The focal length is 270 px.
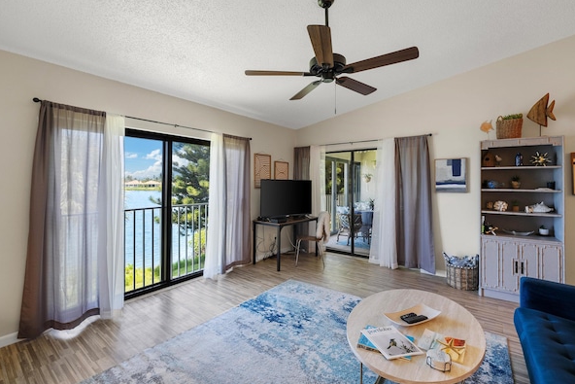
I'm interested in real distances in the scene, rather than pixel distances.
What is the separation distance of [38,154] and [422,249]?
15.6ft

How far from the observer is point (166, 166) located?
3.46m

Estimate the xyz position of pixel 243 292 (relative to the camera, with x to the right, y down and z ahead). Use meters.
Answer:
(-0.56, 1.27, 3.41)

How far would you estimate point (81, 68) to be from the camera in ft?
8.46

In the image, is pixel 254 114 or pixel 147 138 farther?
pixel 254 114

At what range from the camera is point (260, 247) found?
489 centimetres

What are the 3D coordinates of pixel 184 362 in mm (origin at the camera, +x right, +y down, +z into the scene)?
(-799, 1311, 2078)

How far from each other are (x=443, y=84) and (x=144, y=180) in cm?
440

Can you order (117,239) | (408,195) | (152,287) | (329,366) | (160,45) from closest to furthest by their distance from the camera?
(329,366) → (160,45) → (117,239) → (152,287) → (408,195)

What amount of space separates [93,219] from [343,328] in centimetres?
266

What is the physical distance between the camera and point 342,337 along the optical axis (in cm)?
239

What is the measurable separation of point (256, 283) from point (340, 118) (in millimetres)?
3282

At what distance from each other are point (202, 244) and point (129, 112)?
2.15 m

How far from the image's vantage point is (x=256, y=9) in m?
2.13

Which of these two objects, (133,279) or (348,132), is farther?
(348,132)

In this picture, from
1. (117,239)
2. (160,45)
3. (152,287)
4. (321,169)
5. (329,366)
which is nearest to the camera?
(329,366)

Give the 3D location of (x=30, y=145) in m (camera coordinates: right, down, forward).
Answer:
(-2.28, -0.41, 2.34)

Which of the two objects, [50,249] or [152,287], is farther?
[152,287]

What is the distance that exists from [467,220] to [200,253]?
155 inches

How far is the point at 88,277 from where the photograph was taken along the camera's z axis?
104 inches

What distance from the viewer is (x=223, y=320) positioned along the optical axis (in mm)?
2705

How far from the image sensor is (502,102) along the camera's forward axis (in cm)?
356

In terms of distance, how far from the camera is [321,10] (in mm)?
2234
